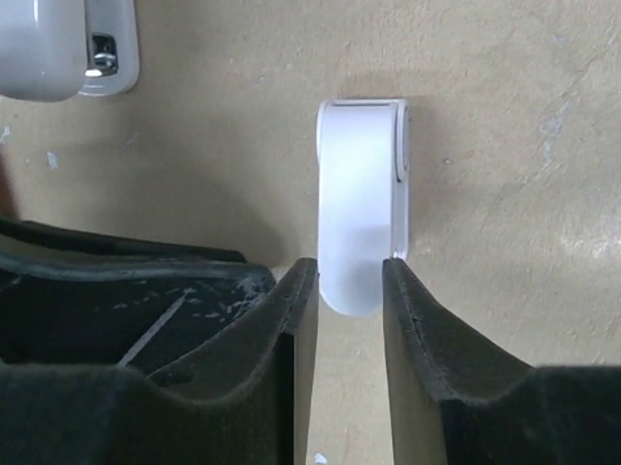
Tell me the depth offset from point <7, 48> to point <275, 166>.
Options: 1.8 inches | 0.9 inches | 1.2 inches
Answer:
1.8 inches
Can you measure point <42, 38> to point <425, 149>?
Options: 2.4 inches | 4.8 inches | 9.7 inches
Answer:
4.8 inches
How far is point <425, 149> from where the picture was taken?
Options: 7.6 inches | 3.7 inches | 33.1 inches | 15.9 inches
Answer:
7.6 inches
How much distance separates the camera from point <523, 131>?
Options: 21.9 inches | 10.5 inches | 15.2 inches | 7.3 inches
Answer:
7.3 inches
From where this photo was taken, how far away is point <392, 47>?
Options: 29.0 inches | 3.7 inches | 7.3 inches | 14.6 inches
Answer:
7.3 inches
